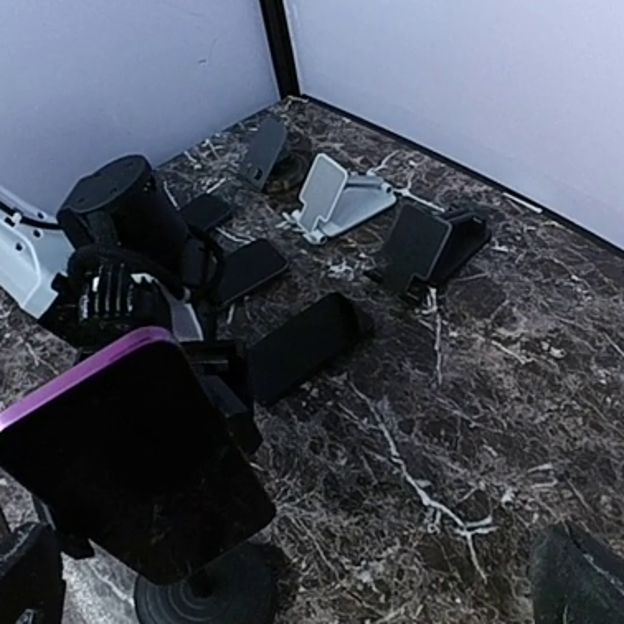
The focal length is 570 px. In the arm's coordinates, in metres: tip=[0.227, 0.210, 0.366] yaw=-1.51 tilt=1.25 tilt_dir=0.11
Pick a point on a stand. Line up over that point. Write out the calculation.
Stand: pixel (205, 619)
Where the gripper would land: below the picture
Offset right in the picture ~ -0.116 m
Offset up in the picture ~ 0.052 m
Picture right, in the arm's axes = (cos(yaw), sin(yaw)) = (cos(-1.51), sin(-1.51)) = (0.061, -0.998)
Picture up, in the arm's axes = (-sin(yaw), cos(yaw)) = (0.998, 0.061)
Move = offset right * picture right + offset up * picture up = -0.116 * (0.061, -0.998) + 0.052 * (0.998, 0.061) = (0.045, 0.119) m
New position = tip + move = (0.227, 0.210) + (0.045, 0.119) = (0.272, 0.329) m
Length of the move = sqrt(0.045**2 + 0.119**2) = 0.127 m
Lined up before the move (within 0.02 m)? 0.127 >= 0.02, so no
